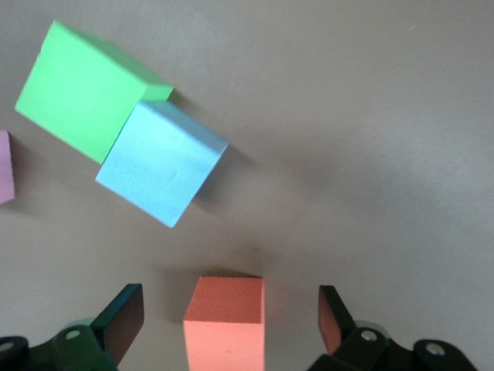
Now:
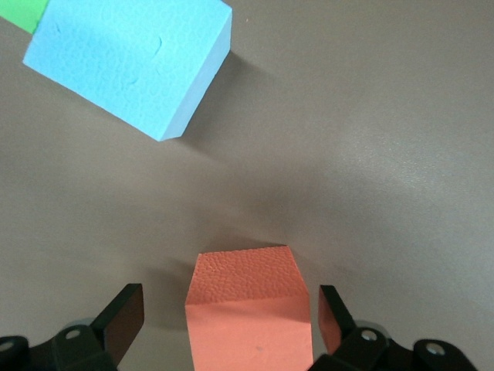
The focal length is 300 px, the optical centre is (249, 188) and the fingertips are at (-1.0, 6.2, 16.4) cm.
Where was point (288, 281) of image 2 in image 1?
[252, 311]
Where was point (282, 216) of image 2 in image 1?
[259, 259]
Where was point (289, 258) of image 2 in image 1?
[259, 290]
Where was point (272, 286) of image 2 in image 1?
[241, 313]
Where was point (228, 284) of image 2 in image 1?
[214, 307]
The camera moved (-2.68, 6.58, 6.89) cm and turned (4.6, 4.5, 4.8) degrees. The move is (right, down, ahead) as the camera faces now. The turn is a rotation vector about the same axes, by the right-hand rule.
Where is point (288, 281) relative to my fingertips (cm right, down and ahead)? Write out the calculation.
Match in image 1: (252, 311)
Lens distortion: small
With the camera's turn undone = (252, 311) rotated by (-4.6, -4.5, -4.8) degrees = (240, 341)
Parallax in y = 341 - 281 = 60 px
Pixels from centre = 341 - 188 = 153 px
Depth = (focal length · move down - pixels from centre · move ahead) / parallax = (300 · 6.58 - 153 · 6.89) / 60 = (1974 - 1054.17) / 60 = 919.83 / 60 = 15.3 cm
Right of the camera = (x - centre x) · depth / focal length = (288 - 249) · 15.3 / 300 = 2.0 cm
Down from the camera = (y - centre y) · depth / focal length = (281 - 188) · 15.3 / 300 = 4.7 cm
Offset = (right, down, depth) - fingertips = (2.0, 4.7, 15.3) - (-1.0, 6.2, 16.4) = (3.0, -1.5, -1.1) cm
Between the fingers? maybe
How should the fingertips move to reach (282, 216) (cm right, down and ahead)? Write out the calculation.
Match in image 1: (259, 259)
Lens distortion: small
With the camera's turn undone = (259, 259) rotated by (-4.6, -4.5, -4.8) degrees = (242, 285)
Parallax in y = 285 - 216 = 69 px
Pixels from centre = 285 - 188 = 97 px
Depth = (focal length · move down - pixels from centre · move ahead) / parallax = (300 · 6.58 - 97 · 6.89) / 69 = (1974 - 668.33) / 69 = 1305.67 / 69 = 18.9 cm
Right of the camera = (x - centre x) · depth / focal length = (282 - 249) · 18.9 / 300 = 2.1 cm
Down from the camera = (y - centre y) · depth / focal length = (216 - 188) · 18.9 / 300 = 1.8 cm
Offset = (right, down, depth) - fingertips = (2.1, 1.8, 18.9) - (-1.0, 6.2, 16.4) = (3.1, -4.4, 2.5) cm
Between the fingers? no
